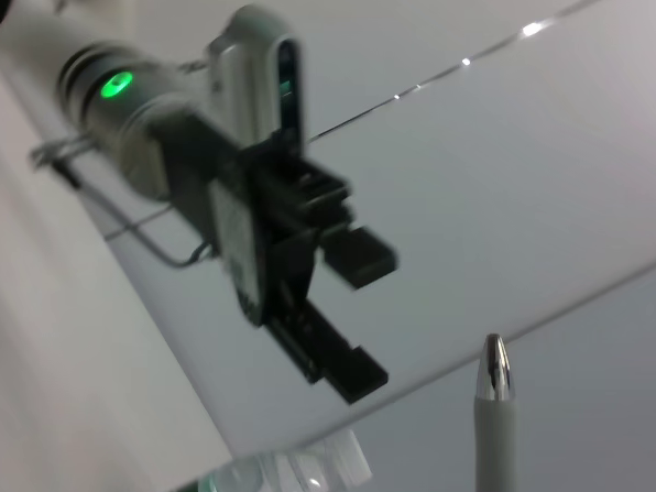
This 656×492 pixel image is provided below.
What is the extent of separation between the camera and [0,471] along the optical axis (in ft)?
1.163

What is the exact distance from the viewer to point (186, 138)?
1.006 ft

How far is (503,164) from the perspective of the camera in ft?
2.749

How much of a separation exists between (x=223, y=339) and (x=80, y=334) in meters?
0.307

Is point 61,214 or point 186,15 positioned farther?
point 186,15

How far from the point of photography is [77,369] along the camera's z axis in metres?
0.514

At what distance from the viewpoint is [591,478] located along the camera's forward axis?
65.1 centimetres

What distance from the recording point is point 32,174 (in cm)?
62.3

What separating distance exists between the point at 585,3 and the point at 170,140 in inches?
26.27

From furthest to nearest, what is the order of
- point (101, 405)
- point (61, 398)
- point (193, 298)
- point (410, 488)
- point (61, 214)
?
point (193, 298), point (410, 488), point (61, 214), point (101, 405), point (61, 398)

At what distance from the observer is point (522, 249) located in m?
0.866

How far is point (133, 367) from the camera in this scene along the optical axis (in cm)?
64.4

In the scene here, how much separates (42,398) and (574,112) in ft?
2.240

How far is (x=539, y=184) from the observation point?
0.848 meters

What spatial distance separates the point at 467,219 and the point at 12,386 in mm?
588

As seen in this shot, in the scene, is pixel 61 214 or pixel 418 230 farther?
pixel 418 230

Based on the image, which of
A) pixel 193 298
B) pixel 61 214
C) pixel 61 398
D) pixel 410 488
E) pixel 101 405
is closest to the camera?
pixel 61 398

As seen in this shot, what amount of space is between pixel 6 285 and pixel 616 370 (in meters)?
0.632

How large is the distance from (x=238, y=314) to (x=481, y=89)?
0.410 m

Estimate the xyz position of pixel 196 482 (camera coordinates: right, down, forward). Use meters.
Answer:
(-0.078, 0.141, 0.399)

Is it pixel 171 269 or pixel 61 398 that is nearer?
pixel 61 398

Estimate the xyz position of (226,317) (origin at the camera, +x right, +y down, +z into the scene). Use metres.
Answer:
(-0.129, 0.090, 0.842)

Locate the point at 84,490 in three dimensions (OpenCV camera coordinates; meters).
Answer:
(-0.158, 0.158, 0.436)
